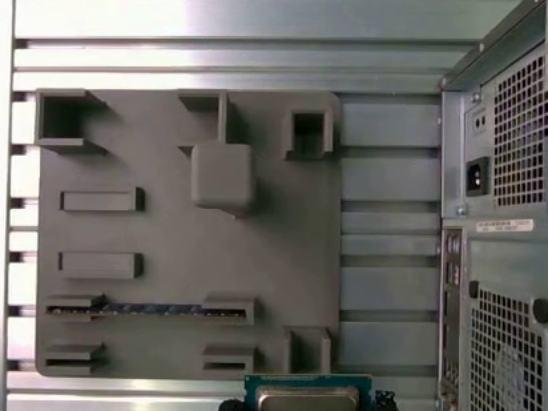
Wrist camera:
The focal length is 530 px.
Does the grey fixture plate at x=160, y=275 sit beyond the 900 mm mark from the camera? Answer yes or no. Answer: no
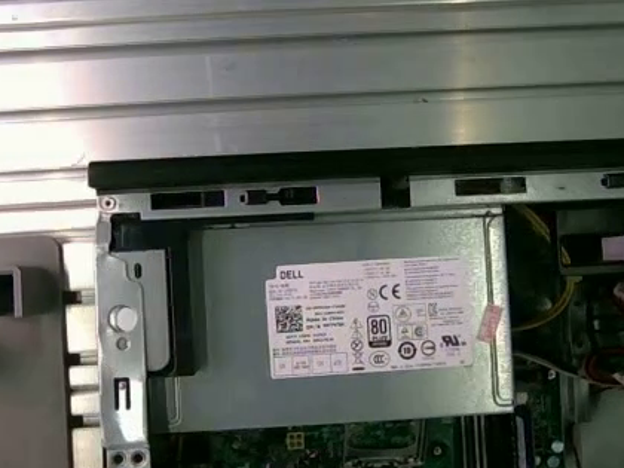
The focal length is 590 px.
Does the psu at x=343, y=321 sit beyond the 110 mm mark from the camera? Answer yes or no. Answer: yes
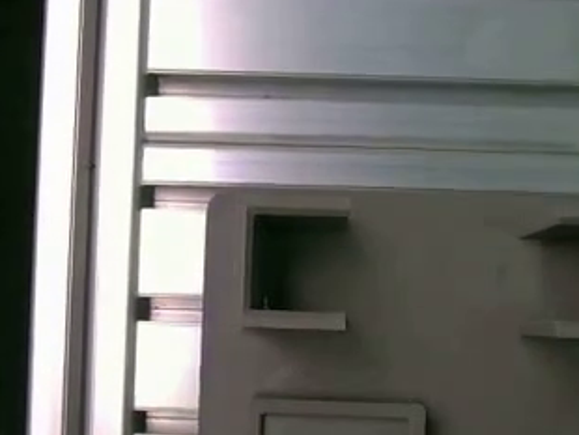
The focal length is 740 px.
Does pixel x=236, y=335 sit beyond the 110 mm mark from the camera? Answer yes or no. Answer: yes
